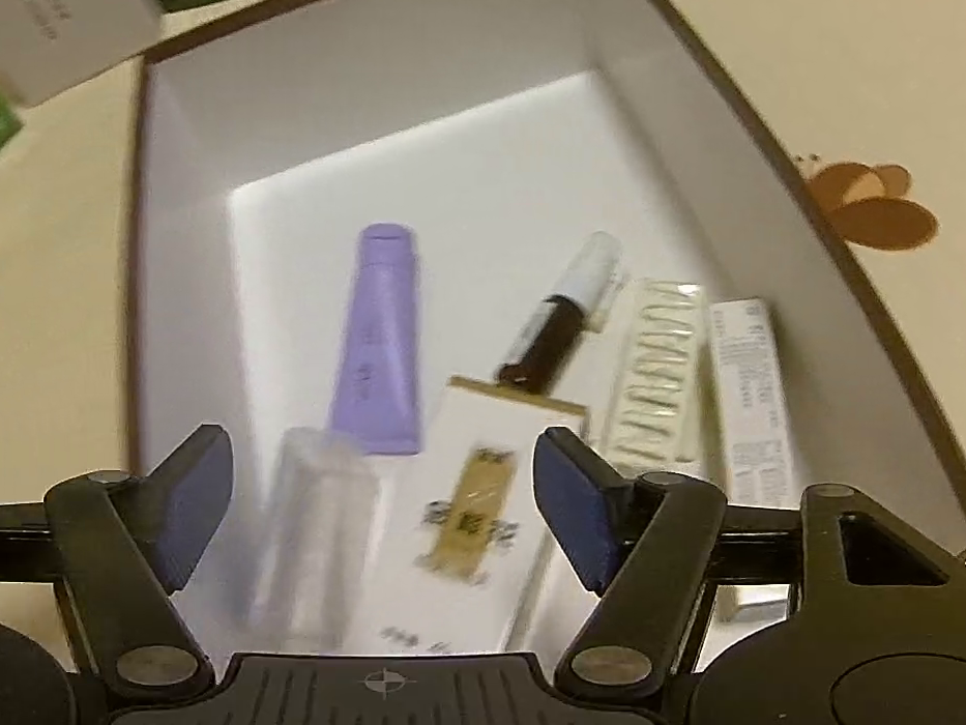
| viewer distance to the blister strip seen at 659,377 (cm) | 28.6 |
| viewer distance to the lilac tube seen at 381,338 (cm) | 36.0 |
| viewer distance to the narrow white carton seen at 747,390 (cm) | 27.4 |
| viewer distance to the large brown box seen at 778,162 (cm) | 24.6 |
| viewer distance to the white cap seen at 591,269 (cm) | 35.4 |
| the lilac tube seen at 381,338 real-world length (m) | 0.112 |
